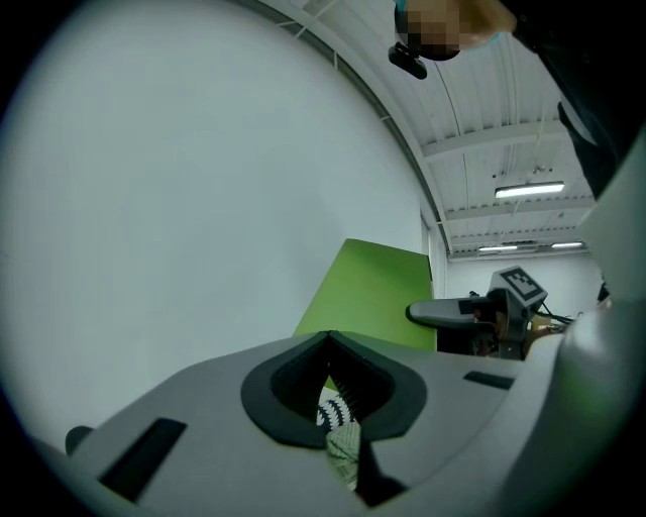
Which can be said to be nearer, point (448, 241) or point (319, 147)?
point (319, 147)

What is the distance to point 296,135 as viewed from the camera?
1.537 feet

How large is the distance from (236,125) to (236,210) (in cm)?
26.7

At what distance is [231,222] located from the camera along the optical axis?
33.1cm

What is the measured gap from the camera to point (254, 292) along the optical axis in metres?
0.36

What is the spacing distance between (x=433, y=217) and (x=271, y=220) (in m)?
3.09

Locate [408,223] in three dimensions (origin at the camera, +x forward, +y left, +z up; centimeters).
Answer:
(124.3, -75.9, 26.4)

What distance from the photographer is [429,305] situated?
0.14 m

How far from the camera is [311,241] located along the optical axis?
497mm

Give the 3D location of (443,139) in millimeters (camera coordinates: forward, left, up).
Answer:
(1213, -1381, 1308)

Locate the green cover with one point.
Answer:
[379, 298]

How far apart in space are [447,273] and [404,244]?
15.866 feet

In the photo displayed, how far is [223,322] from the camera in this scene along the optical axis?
0.988ft

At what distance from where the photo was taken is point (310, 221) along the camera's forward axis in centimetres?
49.8

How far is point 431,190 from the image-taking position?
1886mm

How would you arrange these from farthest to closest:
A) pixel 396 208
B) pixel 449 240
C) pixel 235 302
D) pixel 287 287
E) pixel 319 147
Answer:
pixel 449 240 > pixel 396 208 > pixel 319 147 > pixel 287 287 > pixel 235 302

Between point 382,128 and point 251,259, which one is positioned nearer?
point 251,259

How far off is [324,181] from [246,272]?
431 millimetres
